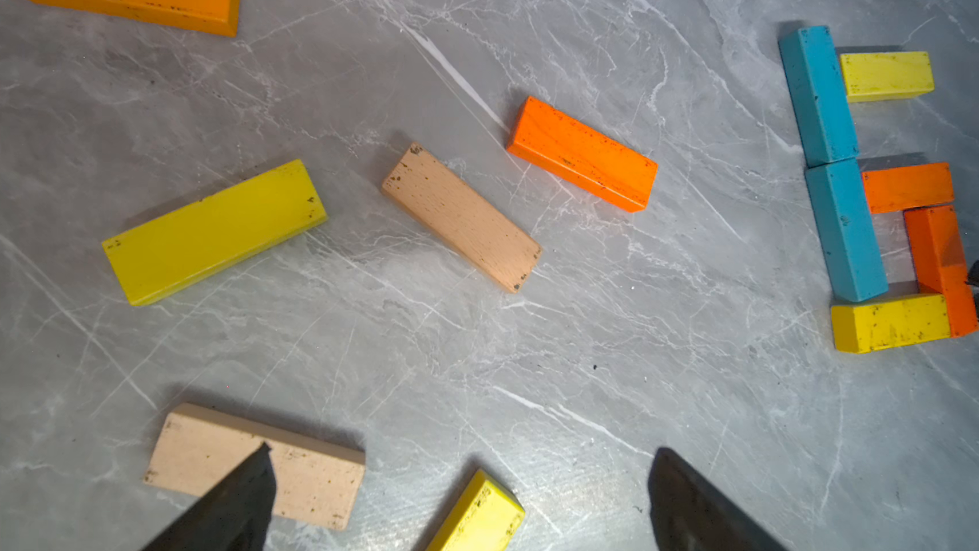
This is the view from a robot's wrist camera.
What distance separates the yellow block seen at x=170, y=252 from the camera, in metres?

0.171 meters

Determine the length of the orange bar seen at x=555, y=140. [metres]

0.089 meters

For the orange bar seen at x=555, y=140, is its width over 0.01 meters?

Yes

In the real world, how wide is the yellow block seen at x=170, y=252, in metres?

0.031 meters

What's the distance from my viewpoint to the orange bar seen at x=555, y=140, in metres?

0.218 meters

